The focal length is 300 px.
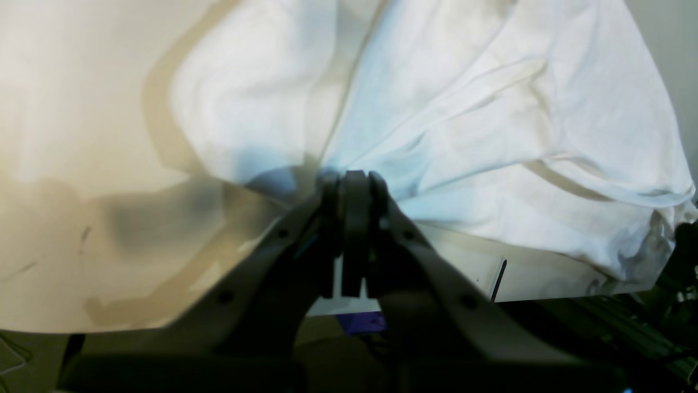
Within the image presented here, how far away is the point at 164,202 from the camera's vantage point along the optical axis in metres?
0.135

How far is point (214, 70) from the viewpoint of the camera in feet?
0.398

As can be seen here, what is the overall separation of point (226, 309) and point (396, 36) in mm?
141

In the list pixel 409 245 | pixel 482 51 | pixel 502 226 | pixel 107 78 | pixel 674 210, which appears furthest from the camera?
pixel 674 210

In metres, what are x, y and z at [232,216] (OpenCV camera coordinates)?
(-0.062, 0.008, 0.150)

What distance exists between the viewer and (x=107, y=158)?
0.398 feet

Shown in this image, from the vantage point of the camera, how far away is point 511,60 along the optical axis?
0.184 meters

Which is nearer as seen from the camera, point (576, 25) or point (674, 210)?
point (576, 25)

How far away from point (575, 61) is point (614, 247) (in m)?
0.270

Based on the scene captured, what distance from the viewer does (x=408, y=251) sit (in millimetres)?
80

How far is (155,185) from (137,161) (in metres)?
0.012

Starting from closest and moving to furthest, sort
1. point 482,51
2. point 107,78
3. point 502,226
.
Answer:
point 107,78, point 482,51, point 502,226

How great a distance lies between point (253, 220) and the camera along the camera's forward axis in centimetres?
15.4

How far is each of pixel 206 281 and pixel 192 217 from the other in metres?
0.038

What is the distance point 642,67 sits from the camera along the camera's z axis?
24.4cm

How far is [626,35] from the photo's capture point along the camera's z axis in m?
0.222

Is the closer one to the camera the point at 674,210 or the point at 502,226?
the point at 502,226

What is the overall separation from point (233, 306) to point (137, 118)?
0.340ft

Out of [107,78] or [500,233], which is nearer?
[107,78]

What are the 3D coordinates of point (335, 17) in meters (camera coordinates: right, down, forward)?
(-0.009, -0.082, 0.132)

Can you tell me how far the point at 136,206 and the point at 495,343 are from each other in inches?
5.78

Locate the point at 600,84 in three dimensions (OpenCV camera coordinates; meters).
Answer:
(0.196, -0.092, 0.233)

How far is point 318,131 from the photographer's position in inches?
5.64
